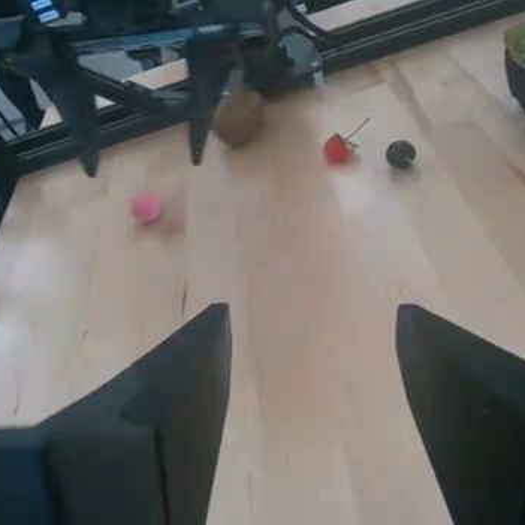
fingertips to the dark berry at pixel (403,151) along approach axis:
31.9 centimeters
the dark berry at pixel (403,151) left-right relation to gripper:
Right
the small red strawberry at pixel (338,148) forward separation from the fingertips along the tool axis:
35.7 centimeters
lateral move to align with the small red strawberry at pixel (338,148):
Right 5.5 centimeters
